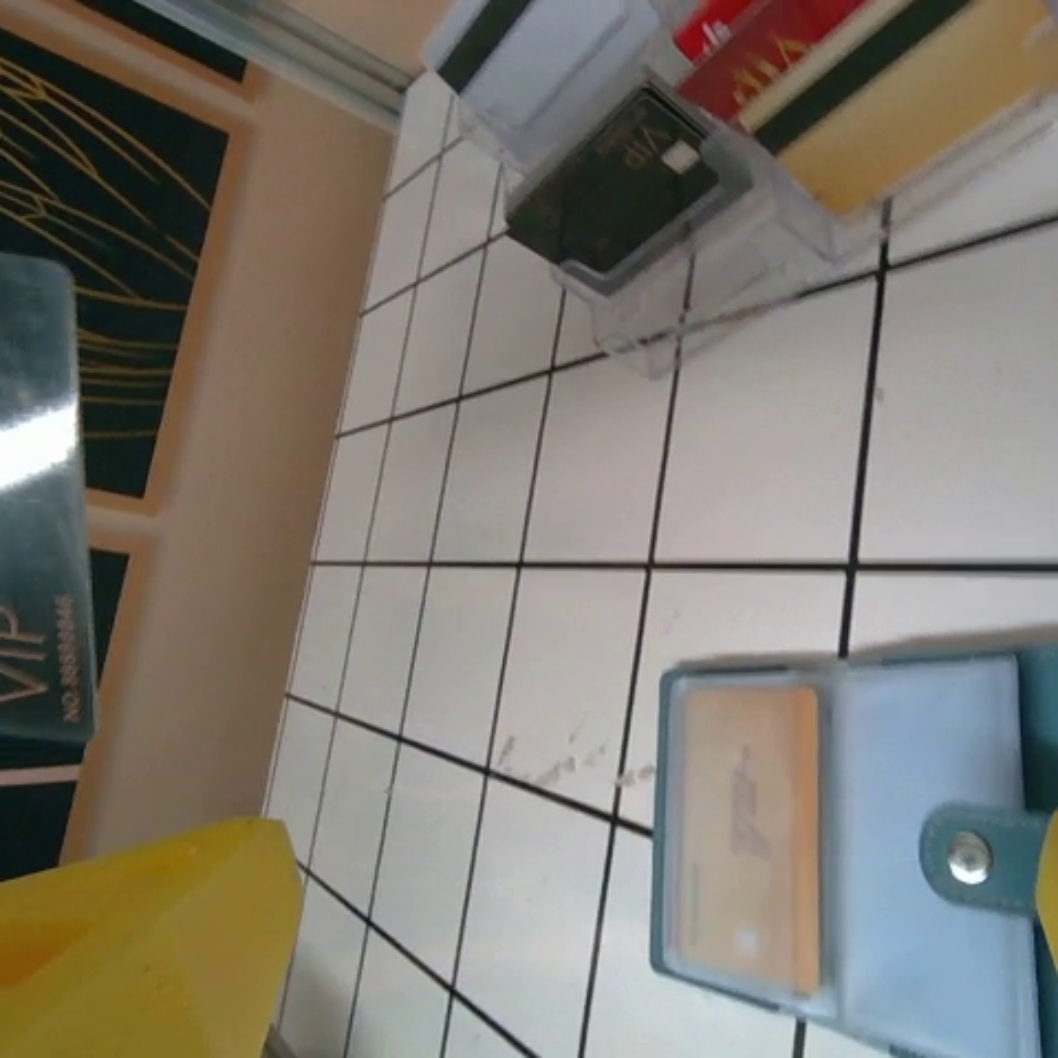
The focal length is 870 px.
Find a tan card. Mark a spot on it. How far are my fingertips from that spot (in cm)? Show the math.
Where the fingertips would meet: at (666, 859), depth ≈ 9.3 cm
Tan card: at (748, 854), depth ≈ 26.7 cm
Ahead = object depth - fingertip depth = 26.7 - 9.3 = 17.4 cm
Right of the fingertips ≈ 2.9 cm
Down from the fingertips ≈ 6.3 cm
Straight-line distance = √(ahead² + right² + down²) = √(17.4² + 2.9² + 6.3²) = 18.7 cm
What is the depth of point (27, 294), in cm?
13.0
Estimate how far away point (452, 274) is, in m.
0.564
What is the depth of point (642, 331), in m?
0.385
